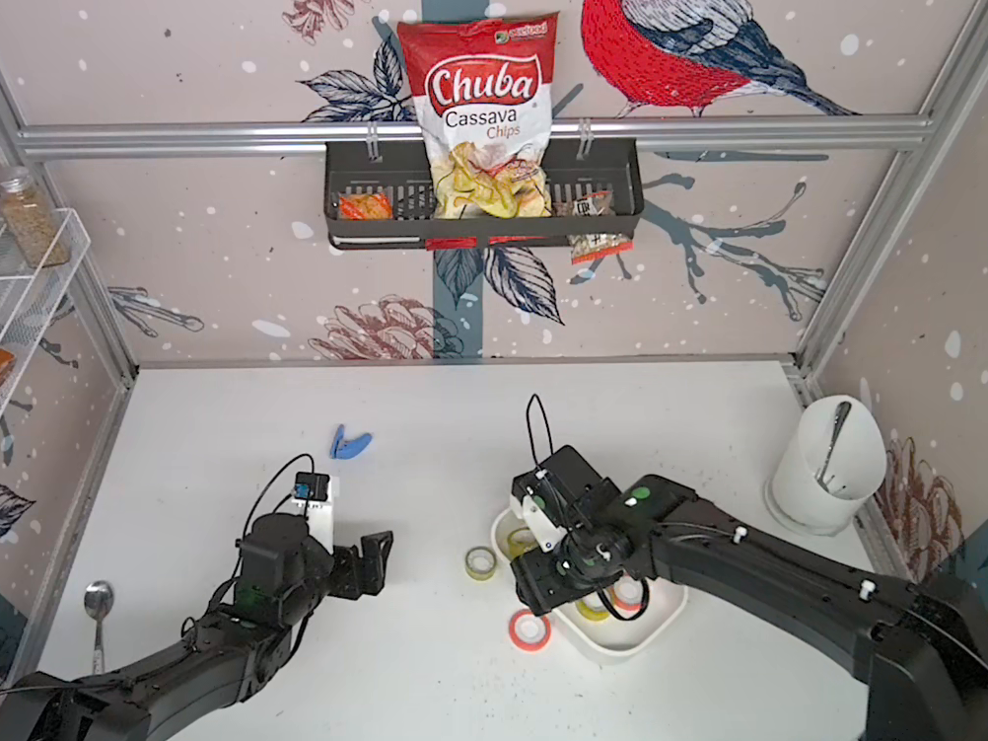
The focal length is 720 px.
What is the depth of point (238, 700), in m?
0.629
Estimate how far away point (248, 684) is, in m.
0.642
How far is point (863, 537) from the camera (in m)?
1.032
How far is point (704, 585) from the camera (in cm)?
56.7
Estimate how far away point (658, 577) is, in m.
0.597
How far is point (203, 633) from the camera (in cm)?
63.9
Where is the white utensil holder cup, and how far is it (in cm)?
(830, 468), 97.6 cm
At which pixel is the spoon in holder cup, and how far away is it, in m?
(840, 417), 0.964 m
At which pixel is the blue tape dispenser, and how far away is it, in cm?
(344, 447), 109.2 cm
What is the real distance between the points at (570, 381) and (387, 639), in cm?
54.5
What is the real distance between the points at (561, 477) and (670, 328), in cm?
65.8
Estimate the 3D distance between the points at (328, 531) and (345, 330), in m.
0.513
